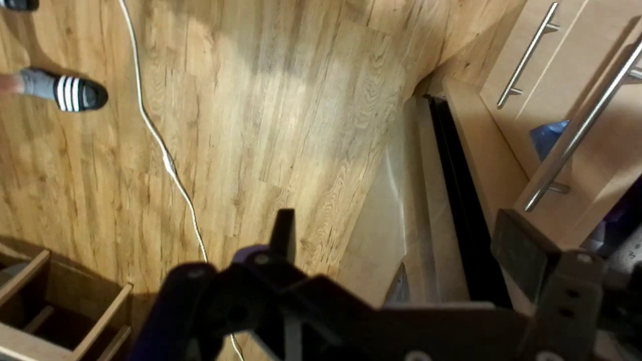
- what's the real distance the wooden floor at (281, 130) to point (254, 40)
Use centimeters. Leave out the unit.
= 29.8
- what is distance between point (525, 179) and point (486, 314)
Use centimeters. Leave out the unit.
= 58.4
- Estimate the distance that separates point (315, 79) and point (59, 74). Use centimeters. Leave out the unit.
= 92.4
